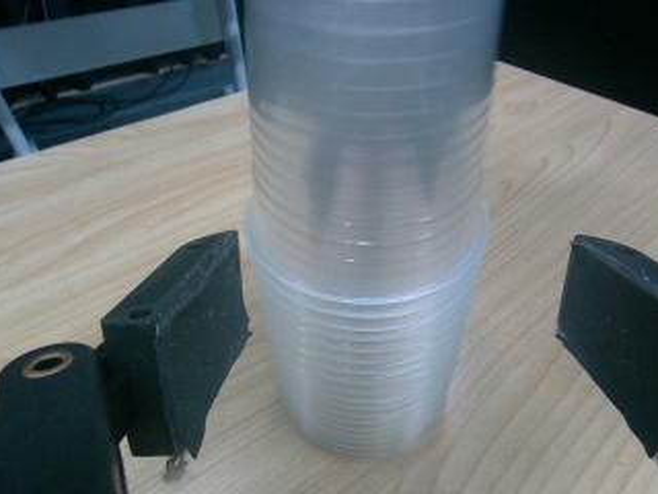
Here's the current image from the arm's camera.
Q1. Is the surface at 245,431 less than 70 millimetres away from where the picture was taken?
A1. no

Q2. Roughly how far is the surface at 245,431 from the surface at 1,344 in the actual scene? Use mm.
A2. around 128 millimetres

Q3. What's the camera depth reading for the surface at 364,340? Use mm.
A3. around 119 millimetres

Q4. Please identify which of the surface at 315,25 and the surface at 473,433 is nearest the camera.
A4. the surface at 315,25

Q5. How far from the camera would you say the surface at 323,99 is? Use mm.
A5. around 87 millimetres

